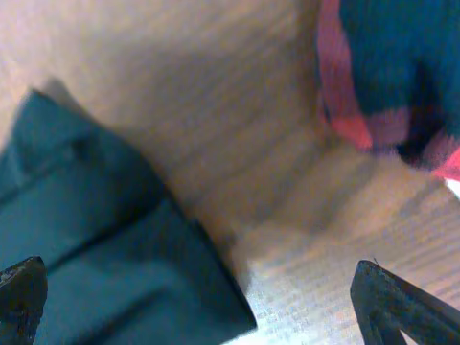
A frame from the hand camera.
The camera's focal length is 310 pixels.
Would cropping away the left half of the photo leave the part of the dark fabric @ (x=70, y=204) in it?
no

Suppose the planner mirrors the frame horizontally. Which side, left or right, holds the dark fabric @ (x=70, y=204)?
right

